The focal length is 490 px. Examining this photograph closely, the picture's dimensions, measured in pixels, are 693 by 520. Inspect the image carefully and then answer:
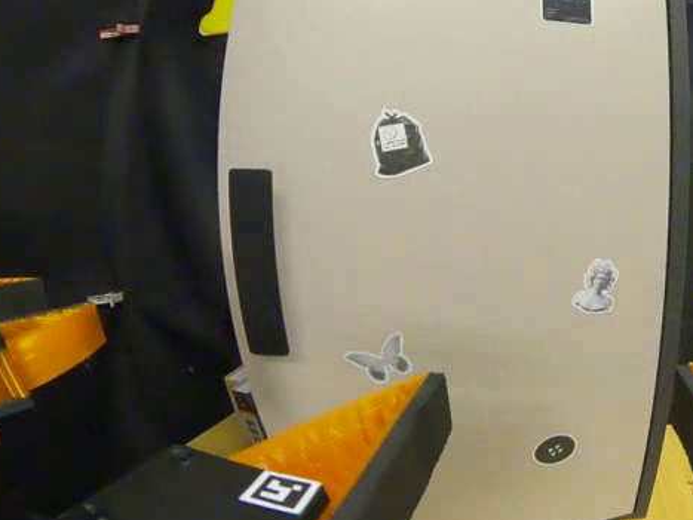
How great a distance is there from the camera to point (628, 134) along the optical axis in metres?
0.079

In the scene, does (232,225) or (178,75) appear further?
(178,75)

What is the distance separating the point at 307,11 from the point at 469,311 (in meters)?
0.076

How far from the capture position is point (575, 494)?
0.354 ft

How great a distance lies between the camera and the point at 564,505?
110 millimetres

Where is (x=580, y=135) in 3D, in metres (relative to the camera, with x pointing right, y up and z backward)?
(0.045, 0.027, -0.081)

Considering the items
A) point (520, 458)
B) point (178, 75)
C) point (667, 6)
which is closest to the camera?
point (667, 6)

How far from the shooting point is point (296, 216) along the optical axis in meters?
0.096

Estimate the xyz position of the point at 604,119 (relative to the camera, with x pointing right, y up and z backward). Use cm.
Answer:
(5.0, 3.1, -7.9)

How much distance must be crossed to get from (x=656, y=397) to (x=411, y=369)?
60 millimetres

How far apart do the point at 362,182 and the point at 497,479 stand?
90 mm

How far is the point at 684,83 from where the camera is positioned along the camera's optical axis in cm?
7.3

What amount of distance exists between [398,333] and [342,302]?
0.54 inches

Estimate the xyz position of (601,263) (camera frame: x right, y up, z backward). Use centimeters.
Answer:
(5.1, -0.2, -8.7)

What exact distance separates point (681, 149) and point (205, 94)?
31.6cm

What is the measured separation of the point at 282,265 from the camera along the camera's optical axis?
100mm

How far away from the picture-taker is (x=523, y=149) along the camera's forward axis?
8.4cm

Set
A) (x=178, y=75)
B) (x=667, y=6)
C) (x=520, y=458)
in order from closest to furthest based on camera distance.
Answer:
(x=667, y=6), (x=520, y=458), (x=178, y=75)

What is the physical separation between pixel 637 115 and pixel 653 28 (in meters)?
0.022

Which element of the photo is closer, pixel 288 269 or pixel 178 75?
pixel 288 269

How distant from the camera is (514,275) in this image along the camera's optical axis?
9.2 centimetres

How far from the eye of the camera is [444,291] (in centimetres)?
9.5
